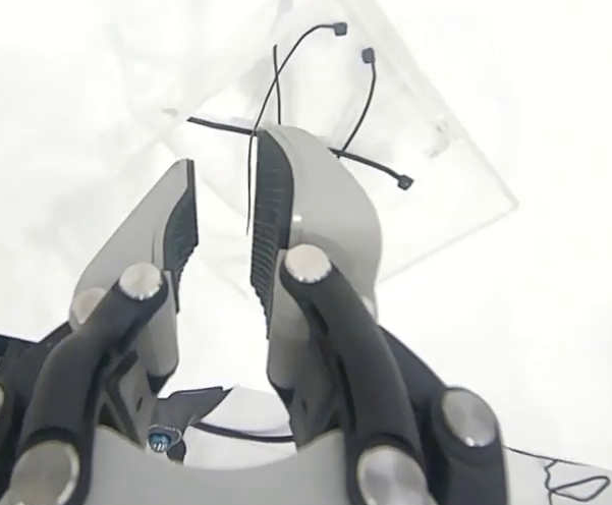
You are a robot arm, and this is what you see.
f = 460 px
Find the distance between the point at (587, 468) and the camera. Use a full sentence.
The point at (587, 468) appears at a camera distance of 176 centimetres.

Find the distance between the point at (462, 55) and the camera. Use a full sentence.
The point at (462, 55) appears at a camera distance of 16 centimetres.

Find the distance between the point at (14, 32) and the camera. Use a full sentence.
The point at (14, 32) appears at a camera distance of 13 centimetres.

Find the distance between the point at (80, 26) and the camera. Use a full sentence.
The point at (80, 26) appears at a camera distance of 13 centimetres.

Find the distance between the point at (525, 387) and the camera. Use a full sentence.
The point at (525, 387) appears at a camera distance of 29 centimetres.

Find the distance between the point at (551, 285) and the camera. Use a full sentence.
The point at (551, 285) appears at a camera distance of 24 centimetres.

